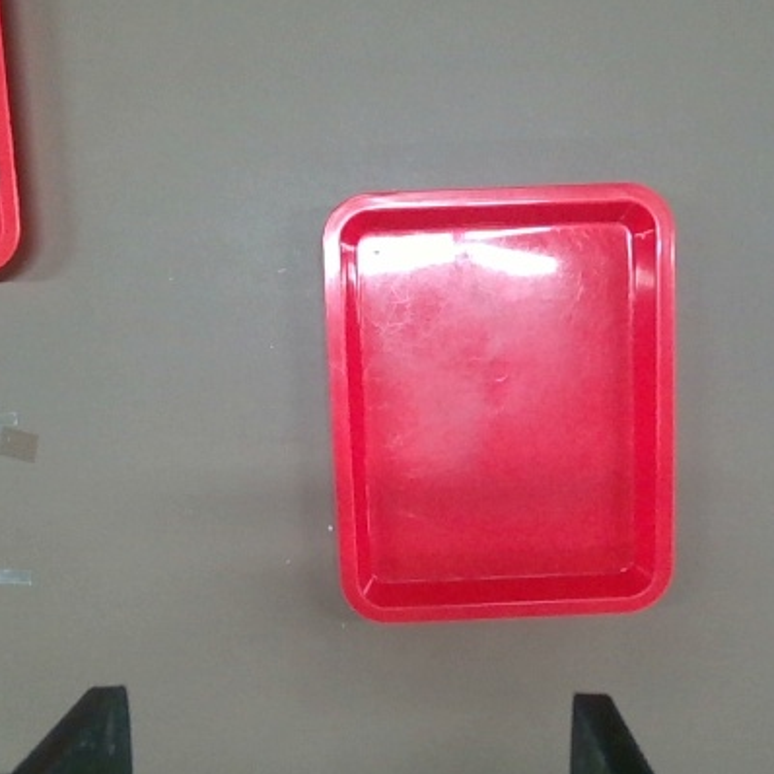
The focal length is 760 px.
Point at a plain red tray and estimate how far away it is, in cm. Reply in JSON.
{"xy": [500, 413], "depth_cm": 60.9}
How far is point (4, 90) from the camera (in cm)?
55.5
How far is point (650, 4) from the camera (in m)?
0.57
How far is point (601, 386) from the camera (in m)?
0.61
